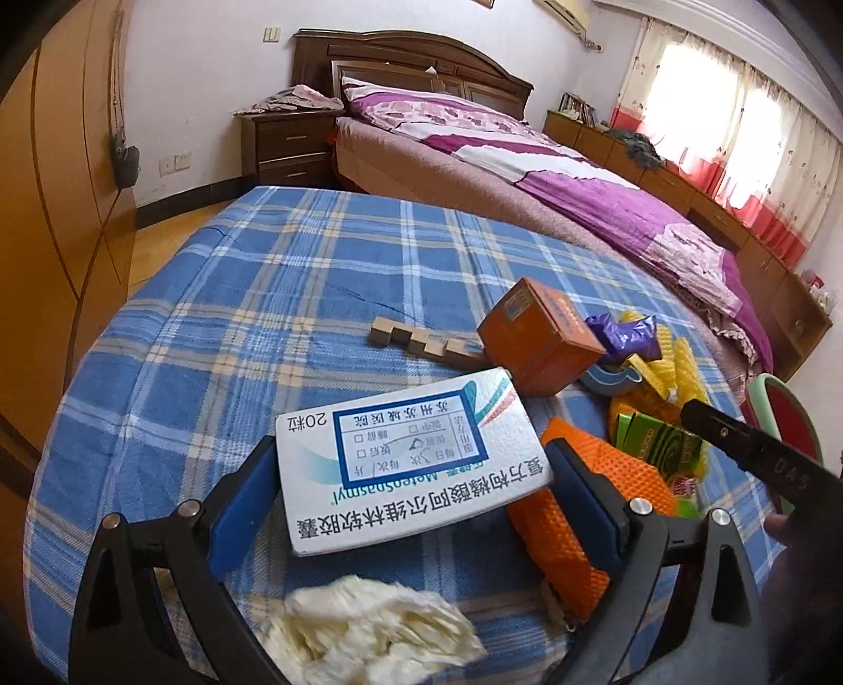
Question: I'd like to know which is nearer the camera: the blue-framed label located at (431, 433) or the blue plaid cloth located at (253, 324). Reply in plain English.
Answer: The blue-framed label is closest.

Question: What is the longest measurement of the blue-framed label located at (431, 433)? In centimeters, please. Reply in plain English.
Answer: Looks like 4.7 centimeters.

